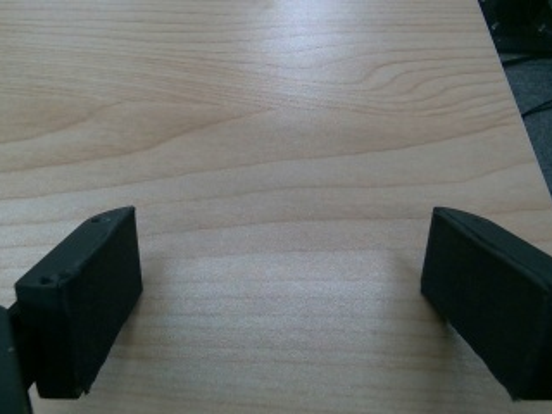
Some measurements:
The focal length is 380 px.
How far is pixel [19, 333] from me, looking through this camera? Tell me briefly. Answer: Roughly 58 mm from the viewpoint.
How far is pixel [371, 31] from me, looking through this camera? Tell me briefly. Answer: Roughly 158 mm from the viewpoint.
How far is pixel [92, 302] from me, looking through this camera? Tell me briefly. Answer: Roughly 66 mm from the viewpoint.
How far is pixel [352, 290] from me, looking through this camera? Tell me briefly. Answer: Roughly 105 mm from the viewpoint.
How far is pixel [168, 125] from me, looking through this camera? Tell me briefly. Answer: Roughly 129 mm from the viewpoint.
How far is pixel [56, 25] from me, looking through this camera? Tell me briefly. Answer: Roughly 151 mm from the viewpoint.
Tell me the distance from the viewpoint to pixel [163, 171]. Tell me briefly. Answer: 120 mm.
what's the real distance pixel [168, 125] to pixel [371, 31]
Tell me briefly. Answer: ~94 mm
